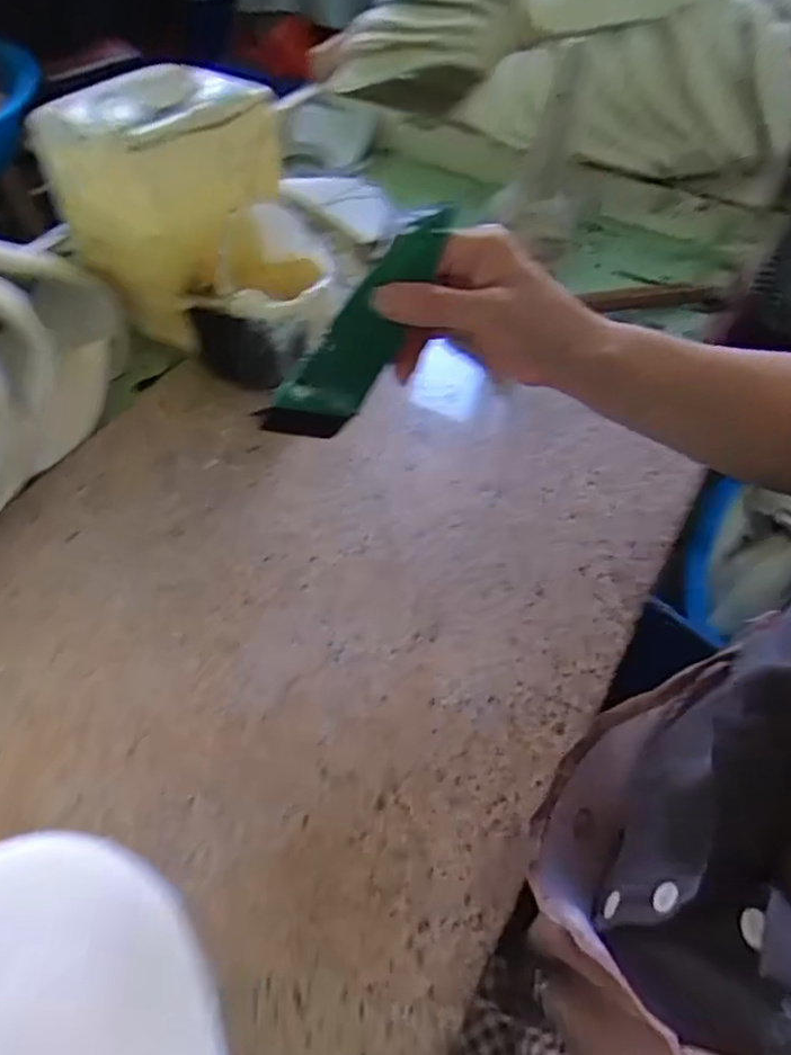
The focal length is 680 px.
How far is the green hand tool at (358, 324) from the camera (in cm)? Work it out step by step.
Edges: (454, 210), (279, 433)
Physical span across the view ≈ 14.3 cm
Span in the image = √((454 - 279)² + (433 - 210)²) = 283 px
Distance = focal length × physical span / span in the image = 680 × 14.3 / 283 = 34.4 cm
